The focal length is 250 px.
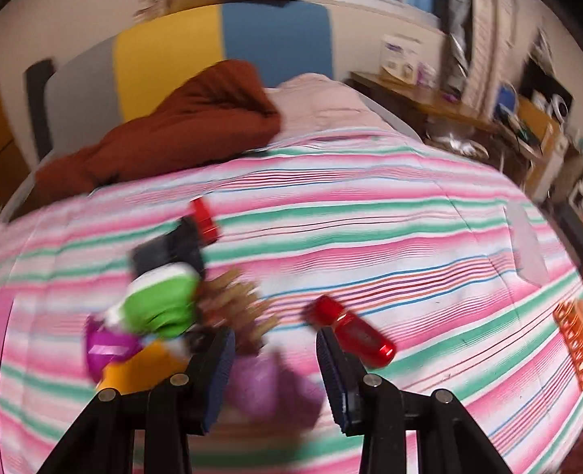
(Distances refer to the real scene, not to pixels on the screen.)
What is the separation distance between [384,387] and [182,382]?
0.225 ft

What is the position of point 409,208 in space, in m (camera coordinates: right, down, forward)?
(0.146, -0.038, 0.284)

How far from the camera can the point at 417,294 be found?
20.3 centimetres

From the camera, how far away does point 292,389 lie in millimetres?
140

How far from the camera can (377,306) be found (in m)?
0.196

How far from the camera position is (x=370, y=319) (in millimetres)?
187

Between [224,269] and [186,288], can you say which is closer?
[186,288]

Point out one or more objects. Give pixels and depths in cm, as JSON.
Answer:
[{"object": "red cylinder", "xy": [356, 336], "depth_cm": 15.9}]

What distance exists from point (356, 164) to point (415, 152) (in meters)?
0.142

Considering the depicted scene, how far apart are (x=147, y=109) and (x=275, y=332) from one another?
86.1 cm

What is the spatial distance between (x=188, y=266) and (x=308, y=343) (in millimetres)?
106

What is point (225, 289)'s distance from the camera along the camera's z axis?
5.82 inches

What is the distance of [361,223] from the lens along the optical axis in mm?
262

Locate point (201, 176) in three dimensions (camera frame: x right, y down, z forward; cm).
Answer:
(-12.0, -8.5, 31.6)

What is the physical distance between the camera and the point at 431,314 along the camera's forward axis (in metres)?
0.188

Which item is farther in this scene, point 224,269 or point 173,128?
point 173,128

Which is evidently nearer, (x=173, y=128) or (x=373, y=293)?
(x=373, y=293)

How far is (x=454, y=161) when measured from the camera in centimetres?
39.7
